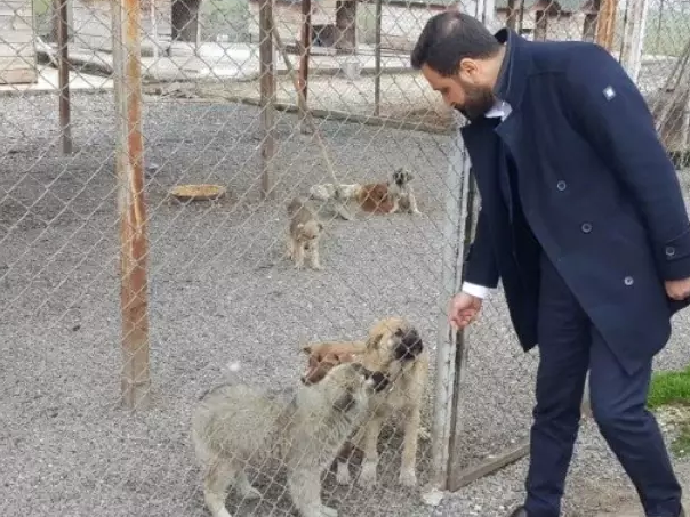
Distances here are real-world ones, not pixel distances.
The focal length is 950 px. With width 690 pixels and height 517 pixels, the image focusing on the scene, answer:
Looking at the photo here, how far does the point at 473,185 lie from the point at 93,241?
479 cm

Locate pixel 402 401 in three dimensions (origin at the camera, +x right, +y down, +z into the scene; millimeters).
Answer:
(240, 592, 3923)

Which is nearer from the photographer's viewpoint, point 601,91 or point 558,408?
point 601,91

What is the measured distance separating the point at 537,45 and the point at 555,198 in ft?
1.46

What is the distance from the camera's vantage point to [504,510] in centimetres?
367

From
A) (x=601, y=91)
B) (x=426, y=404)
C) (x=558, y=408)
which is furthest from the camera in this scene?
(x=426, y=404)

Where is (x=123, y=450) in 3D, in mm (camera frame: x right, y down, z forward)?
(-912, 804, 4085)

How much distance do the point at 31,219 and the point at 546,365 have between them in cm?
593

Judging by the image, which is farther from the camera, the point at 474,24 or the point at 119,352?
the point at 119,352

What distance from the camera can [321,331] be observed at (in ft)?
18.9

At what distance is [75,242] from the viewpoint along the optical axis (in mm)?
7439

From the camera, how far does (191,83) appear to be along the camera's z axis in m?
16.3

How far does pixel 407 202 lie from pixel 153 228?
2.39 meters

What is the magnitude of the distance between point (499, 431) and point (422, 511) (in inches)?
31.5

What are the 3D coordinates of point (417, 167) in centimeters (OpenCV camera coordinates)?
(86, -106, 1113)

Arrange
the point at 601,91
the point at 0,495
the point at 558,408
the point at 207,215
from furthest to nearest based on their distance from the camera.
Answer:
the point at 207,215, the point at 0,495, the point at 558,408, the point at 601,91

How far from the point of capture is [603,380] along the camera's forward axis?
2.86 metres

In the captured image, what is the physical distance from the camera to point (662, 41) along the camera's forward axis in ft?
34.6

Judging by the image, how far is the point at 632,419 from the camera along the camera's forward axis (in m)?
2.88

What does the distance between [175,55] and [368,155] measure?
6.85 metres

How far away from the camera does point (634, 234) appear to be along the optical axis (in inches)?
108

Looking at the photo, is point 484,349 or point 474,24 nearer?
point 474,24

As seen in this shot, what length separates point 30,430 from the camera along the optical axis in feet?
14.1
